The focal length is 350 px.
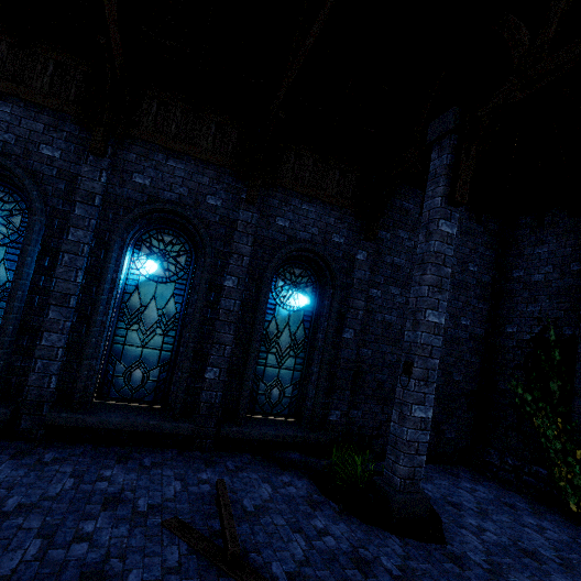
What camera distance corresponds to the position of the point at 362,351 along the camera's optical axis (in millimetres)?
8559

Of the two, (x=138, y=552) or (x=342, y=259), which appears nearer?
(x=138, y=552)

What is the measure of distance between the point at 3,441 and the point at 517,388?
1096 cm

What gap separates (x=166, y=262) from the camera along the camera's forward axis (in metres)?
7.54

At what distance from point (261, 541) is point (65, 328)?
493cm

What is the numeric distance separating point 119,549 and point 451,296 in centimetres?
900

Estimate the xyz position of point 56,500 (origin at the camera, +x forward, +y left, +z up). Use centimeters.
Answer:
(450, 301, -271)

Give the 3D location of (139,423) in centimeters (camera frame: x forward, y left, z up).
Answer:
(644, 277, -245)

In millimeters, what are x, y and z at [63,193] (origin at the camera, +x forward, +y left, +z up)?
(6637, 4172, 1784)

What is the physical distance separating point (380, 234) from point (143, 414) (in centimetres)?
672

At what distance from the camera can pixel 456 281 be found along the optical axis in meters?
9.69

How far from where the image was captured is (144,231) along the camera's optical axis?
293 inches

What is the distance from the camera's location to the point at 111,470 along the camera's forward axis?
18.3 ft

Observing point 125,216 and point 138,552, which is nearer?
point 138,552

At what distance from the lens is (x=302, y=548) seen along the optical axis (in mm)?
4347

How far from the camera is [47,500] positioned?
447 centimetres

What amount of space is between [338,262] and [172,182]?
4.05 metres

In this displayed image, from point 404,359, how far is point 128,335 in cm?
541

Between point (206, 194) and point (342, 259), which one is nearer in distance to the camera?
point (206, 194)

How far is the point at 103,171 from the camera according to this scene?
6.83 metres

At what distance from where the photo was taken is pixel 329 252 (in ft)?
27.6

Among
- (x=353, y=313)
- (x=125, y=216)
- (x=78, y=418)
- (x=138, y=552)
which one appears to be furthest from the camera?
(x=353, y=313)

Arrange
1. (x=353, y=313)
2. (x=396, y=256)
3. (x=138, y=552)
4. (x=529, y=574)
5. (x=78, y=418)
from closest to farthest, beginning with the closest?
(x=138, y=552), (x=529, y=574), (x=78, y=418), (x=353, y=313), (x=396, y=256)
